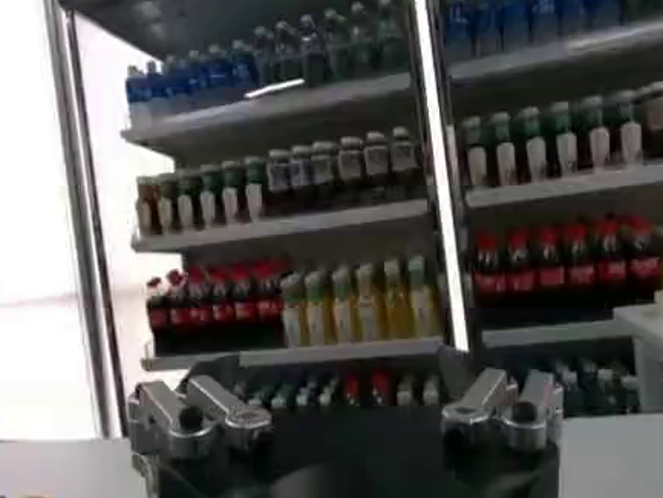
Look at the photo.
I want to know how far the spot at (307,68) is from the camera.
Around 4.8 feet

Depth order question: does the shelves at (570,184) come after the spot at (662,316) going away from the camera? (yes/no)
Yes

What's the camera depth reading for the spot at (395,215)?
Around 4.4 feet

what depth is the spot at (2,239) at
Around 8.0 feet

